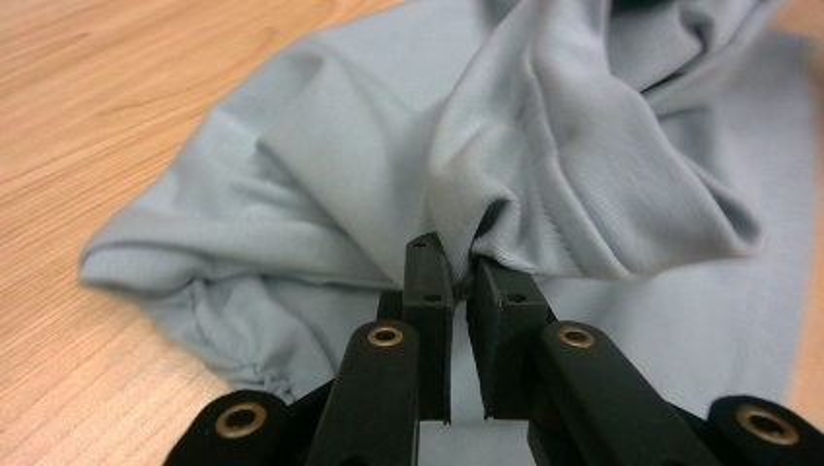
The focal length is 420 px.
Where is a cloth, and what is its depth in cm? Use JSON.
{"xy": [576, 133], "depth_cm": 10.4}
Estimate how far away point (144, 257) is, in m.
0.134
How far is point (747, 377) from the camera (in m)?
0.145
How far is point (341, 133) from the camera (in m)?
0.167
